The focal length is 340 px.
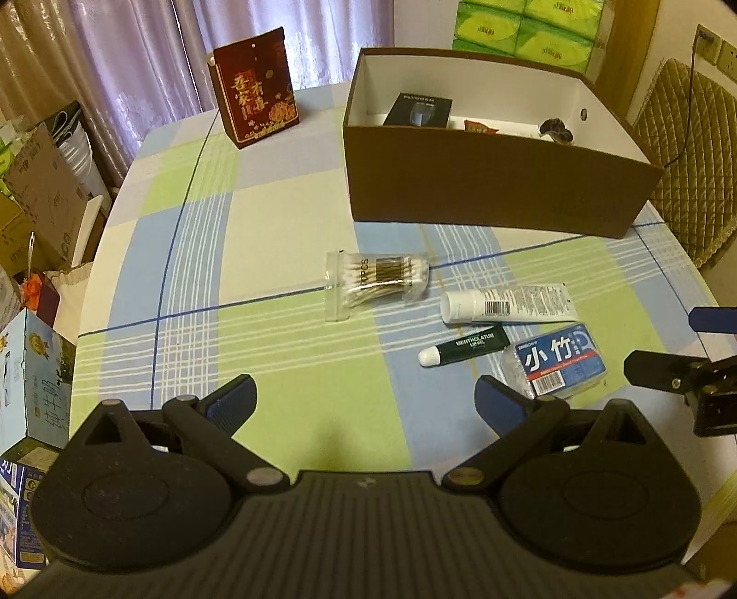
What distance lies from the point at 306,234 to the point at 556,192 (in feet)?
0.829

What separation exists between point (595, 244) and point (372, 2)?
1.204 meters

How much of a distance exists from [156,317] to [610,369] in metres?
0.430

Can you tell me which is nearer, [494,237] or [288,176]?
[494,237]

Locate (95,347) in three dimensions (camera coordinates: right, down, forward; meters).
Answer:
(-0.286, 0.053, 0.274)

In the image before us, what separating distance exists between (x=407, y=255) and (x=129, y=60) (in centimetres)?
133.8

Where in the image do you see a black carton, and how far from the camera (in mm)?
(419, 110), 390 mm

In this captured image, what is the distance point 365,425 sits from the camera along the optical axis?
0.240 m

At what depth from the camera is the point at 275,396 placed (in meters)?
0.253

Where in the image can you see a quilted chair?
[691, 138]

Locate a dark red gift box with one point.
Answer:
(256, 87)

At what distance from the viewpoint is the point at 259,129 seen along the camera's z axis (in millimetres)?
424

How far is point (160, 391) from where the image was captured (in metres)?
0.253

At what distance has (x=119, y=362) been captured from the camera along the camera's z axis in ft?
0.873

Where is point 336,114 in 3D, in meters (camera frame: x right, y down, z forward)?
(-0.048, -0.278, 0.472)

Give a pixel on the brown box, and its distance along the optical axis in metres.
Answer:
[498, 184], 0.288 metres

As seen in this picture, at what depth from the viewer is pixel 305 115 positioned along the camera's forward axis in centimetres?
47.4

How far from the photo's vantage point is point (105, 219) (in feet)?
3.188

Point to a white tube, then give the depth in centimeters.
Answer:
(506, 303), 26.9 centimeters

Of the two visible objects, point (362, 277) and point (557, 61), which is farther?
point (557, 61)

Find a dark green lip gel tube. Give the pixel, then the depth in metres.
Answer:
[465,347], 0.261 metres

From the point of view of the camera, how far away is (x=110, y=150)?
1022mm

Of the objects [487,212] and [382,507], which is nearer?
[382,507]
